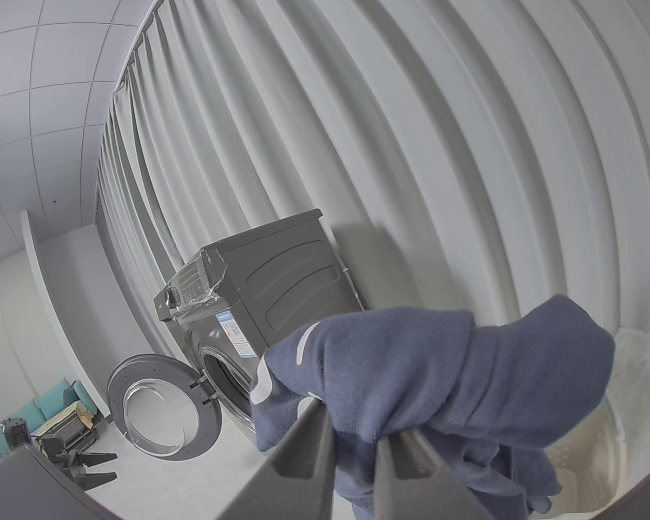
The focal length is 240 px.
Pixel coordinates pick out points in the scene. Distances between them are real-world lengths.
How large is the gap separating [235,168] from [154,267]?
3.996ft

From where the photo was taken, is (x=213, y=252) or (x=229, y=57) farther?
(x=229, y=57)

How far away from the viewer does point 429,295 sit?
78.5cm

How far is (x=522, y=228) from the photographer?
56.5cm

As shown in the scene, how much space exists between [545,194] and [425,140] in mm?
412

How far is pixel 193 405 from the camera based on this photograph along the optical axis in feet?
2.395

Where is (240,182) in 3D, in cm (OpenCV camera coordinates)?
(-40.9, -37.0, 108.4)

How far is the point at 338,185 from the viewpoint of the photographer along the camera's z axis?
860 mm

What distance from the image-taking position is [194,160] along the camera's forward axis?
50.01 inches

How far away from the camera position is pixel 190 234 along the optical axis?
145.2 cm

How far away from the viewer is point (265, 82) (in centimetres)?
82.0

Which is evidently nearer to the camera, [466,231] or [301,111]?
[466,231]

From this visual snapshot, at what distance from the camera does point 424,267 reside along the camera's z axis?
0.776m

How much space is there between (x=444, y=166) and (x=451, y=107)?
20.0 centimetres

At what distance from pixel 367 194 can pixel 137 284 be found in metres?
2.651

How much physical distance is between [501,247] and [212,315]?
85.2cm

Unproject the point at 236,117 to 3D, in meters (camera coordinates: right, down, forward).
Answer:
(-0.401, -0.630, 0.937)

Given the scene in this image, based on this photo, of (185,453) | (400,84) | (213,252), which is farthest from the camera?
(185,453)

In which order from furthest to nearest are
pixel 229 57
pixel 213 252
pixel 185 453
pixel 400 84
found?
pixel 229 57 > pixel 185 453 > pixel 400 84 > pixel 213 252

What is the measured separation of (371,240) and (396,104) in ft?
1.600

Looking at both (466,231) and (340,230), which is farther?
(340,230)

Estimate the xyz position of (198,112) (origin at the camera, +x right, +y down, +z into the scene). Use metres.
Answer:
(-0.735, -0.831, 1.146)

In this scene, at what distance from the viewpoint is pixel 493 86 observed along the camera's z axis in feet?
1.564
